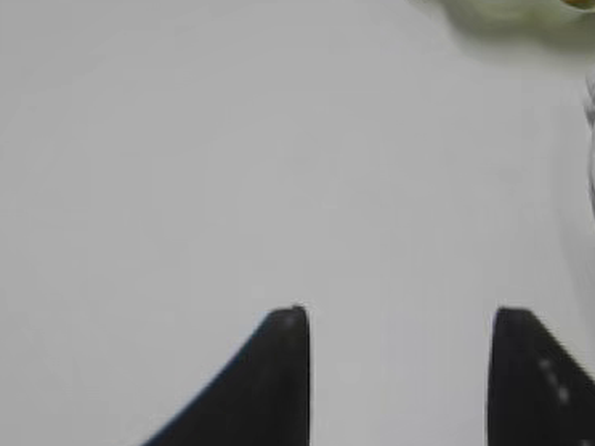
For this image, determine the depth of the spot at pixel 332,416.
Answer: ~14.2 inches
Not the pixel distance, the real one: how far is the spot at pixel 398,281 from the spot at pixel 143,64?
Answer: ~8.9 inches
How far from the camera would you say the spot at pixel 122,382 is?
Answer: ~15.0 inches
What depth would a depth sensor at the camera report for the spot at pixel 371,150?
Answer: ~17.7 inches
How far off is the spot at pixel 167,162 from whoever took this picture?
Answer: ~18.0 inches
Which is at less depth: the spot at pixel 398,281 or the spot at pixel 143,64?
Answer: The spot at pixel 398,281
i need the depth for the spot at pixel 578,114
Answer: ~17.7 inches
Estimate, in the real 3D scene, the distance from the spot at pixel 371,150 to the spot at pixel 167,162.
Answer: ~4.6 inches
